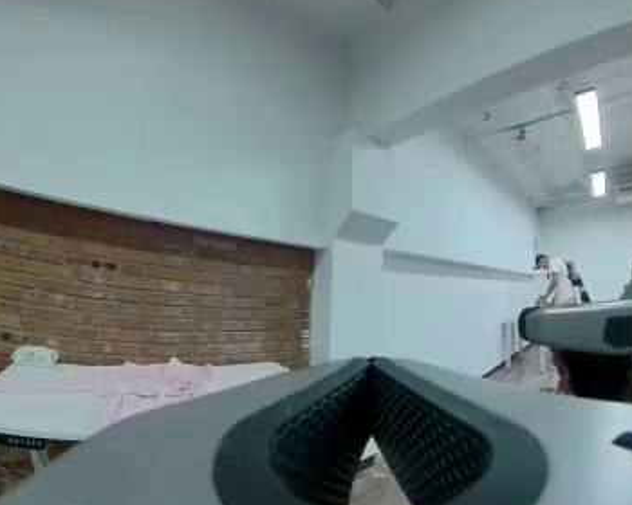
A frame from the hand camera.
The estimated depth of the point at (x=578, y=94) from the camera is 1.47 m.
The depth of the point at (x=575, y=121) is 2.02 m.
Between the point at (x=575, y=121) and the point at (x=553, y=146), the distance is 0.54 m.
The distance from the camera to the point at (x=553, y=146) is 2.53 m.
